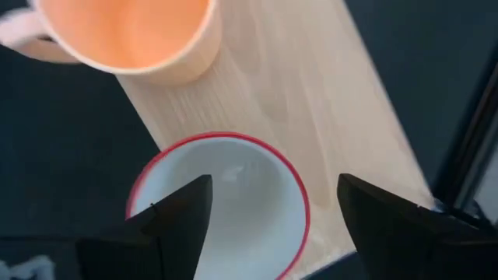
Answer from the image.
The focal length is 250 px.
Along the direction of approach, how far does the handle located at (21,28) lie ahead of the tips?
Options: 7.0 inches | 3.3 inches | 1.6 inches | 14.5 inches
1.6 inches
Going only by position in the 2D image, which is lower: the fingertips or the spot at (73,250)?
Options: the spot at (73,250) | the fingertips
the spot at (73,250)
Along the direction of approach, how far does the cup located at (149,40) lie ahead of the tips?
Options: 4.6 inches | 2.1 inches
4.6 inches
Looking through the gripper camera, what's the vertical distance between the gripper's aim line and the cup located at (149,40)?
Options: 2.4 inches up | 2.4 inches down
2.4 inches up
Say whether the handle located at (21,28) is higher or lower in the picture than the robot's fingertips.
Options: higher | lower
higher
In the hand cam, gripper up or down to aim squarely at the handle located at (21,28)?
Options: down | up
up
